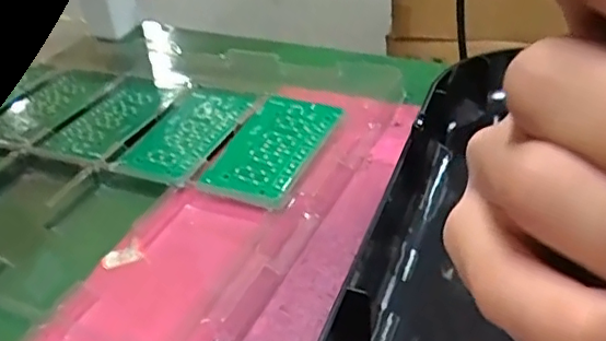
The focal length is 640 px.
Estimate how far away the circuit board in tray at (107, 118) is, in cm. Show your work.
Endpoints: (60, 155), (153, 85)
Real span: about 9.1 cm
Span in pixels = sqrt((153 - 60)^2 + (155 - 85)^2) = 116 px
Distance = focal length * real span / span in pixels = 640 * 9.1 / 116 = 50.2 cm
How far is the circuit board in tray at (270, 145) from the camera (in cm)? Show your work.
Endpoints: (196, 186), (343, 110)
Real span: about 11.2 cm
Span in pixels = sqrt((343 - 196)^2 + (186 - 110)^2) = 165 px
Distance = focal length * real span / span in pixels = 640 * 11.2 / 165 = 43.4 cm
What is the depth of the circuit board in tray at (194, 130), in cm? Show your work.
Endpoints: (115, 171), (256, 96)
Real span: about 11.6 cm
Span in pixels = sqrt((256 - 115)^2 + (171 - 96)^2) = 160 px
Distance = focal length * real span / span in pixels = 640 * 11.6 / 160 = 46.4 cm
